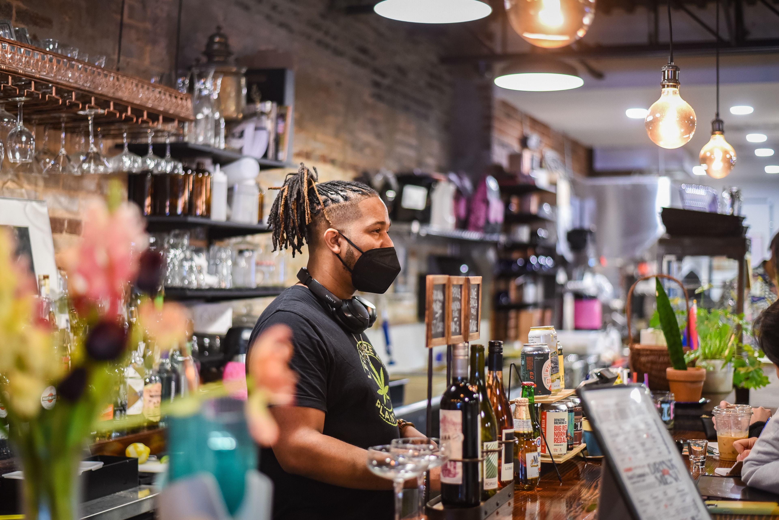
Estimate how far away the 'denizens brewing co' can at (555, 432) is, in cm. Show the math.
Opposite edges: (555, 402), (554, 455)
Physical size ≈ 13.6 cm
Apparent size = √((555 − 554)² + (455 − 402)²) = 53 px
Focal length ≈ 770 px
Depth = focal length × physical size ÷ apparent size = 770 × 13.6 ÷ 53 = 197.6 cm
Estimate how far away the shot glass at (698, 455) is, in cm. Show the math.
Opposite edges: (697, 439), (697, 466)
Physical size ≈ 7.5 cm
Apparent size = 466 − 439 = 27 px
Depth = focal length × physical size ÷ apparent size = 770 × 7.5 ÷ 27 = 213.9 cm
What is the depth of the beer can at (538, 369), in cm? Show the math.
Opposite edges: (535, 343), (537, 396)
Physical size ≈ 13.5 cm
Apparent size = √((537 − 535)² + (396 − 343)²) = 53 px
Depth = focal length × physical size ÷ apparent size = 770 × 13.5 ÷ 53 = 196.1 cm
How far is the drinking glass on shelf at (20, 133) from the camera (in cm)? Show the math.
Opposite edges: (20, 96), (20, 163)
Physical size ≈ 22.2 cm
Apparent size = 163 − 96 = 67 px
Depth = focal length × physical size ÷ apparent size = 770 × 22.2 ÷ 67 = 255.1 cm
